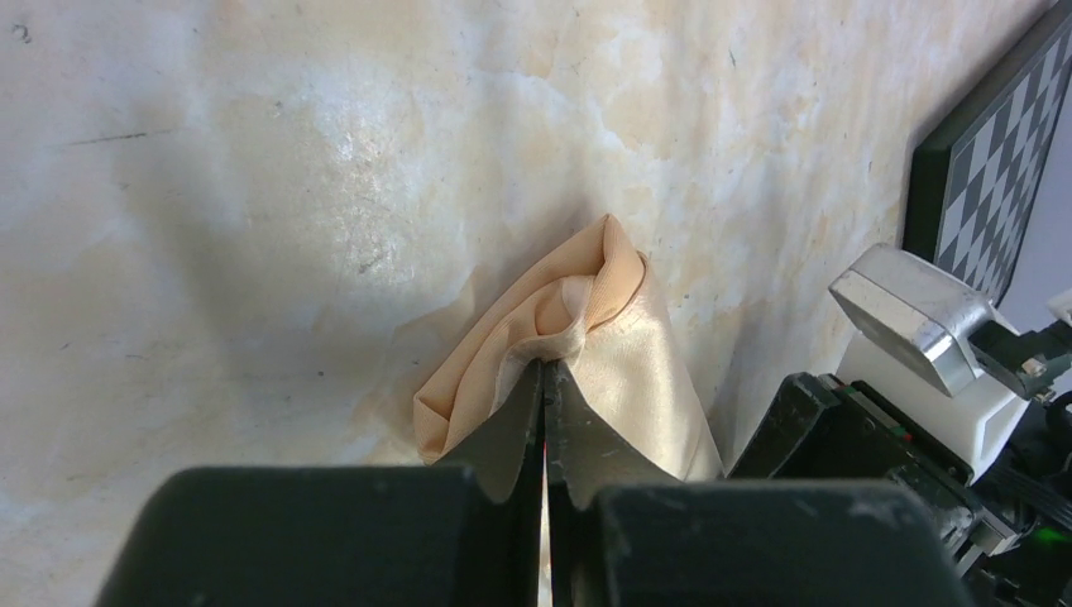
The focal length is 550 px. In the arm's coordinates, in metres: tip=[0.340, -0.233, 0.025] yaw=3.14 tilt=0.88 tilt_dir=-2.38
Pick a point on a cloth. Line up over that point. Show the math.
Cloth: at (578, 312)
Spot straight below the gripper: (517, 360)
Offset right in the picture ≈ 0.003 m
Offset up in the picture ≈ 0.019 m
Picture right, in the arm's axes = (cos(yaw), sin(yaw)) = (cos(3.14), sin(3.14)) = (-1.000, 0.002)
Picture up, in the arm's axes = (-sin(yaw), cos(yaw)) = (-0.002, -1.000)
Move = offset right * picture right + offset up * picture up = 0.003 * (-1.000, 0.002) + 0.019 * (-0.002, -1.000) = (-0.003, -0.019) m
Goal = tip + move = (0.340, -0.233) + (-0.003, -0.019) = (0.337, -0.252) m
Distance to move = sqrt((-0.003)^2 + (-0.019)^2) = 0.019 m
Lined up before moving (within 0.02 m)? 0.019 < 0.02, so yes
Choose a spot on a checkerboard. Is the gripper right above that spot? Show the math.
Checkerboard: at (987, 170)
Spot straight below the gripper: (517, 360)
Offset right in the picture ≈ 0.410 m
Offset up in the picture ≈ 0.039 m
Picture right, in the arm's axes = (cos(yaw), sin(yaw)) = (cos(3.14), sin(3.14)) = (-1.000, 0.002)
Picture up, in the arm's axes = (-sin(yaw), cos(yaw)) = (-0.002, -1.000)
Move = offset right * picture right + offset up * picture up = 0.410 * (-1.000, 0.002) + 0.039 * (-0.002, -1.000) = (-0.410, -0.038) m
Goal = tip + move = (0.340, -0.233) + (-0.410, -0.038) = (-0.070, -0.271) m
Distance to move = sqrt((-0.410)^2 + (-0.038)^2) = 0.412 m
Lined up (within 0.02 m)? 0.412 >= 0.02, so no
